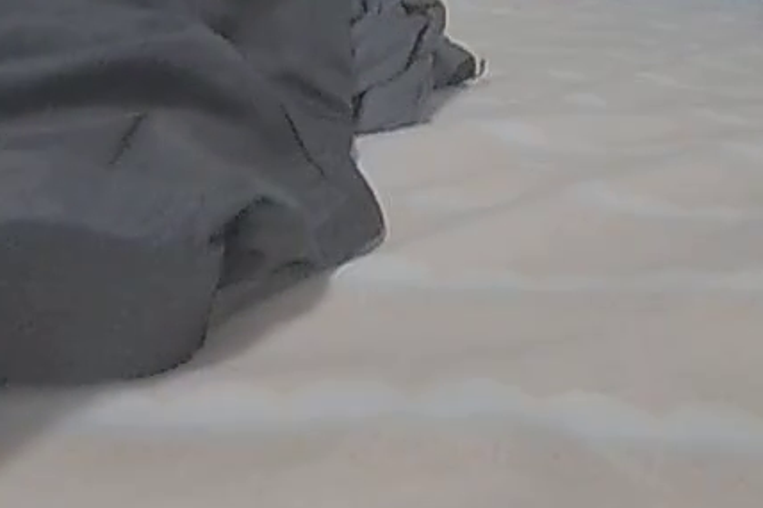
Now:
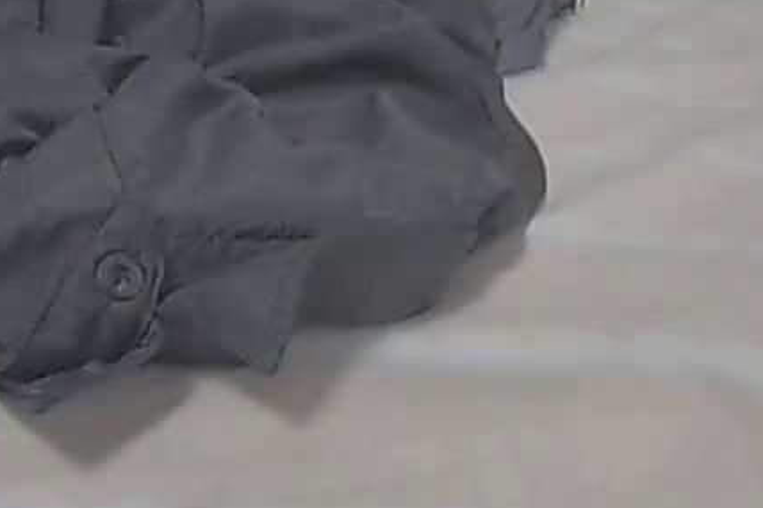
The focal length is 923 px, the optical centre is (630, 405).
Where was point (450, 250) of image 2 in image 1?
[192, 280]
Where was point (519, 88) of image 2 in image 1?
[380, 141]
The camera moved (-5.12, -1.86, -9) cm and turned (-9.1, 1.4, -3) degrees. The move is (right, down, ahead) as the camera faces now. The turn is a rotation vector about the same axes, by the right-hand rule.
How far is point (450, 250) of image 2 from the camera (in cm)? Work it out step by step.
Same point in image 1: (192, 280)
Lens distortion: too large to triangulate
Estimated depth ≈ 28.0 cm
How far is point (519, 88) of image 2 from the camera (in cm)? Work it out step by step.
Same point in image 1: (380, 141)
Lens distortion: too large to triangulate
Estimated depth ≈ 44.6 cm
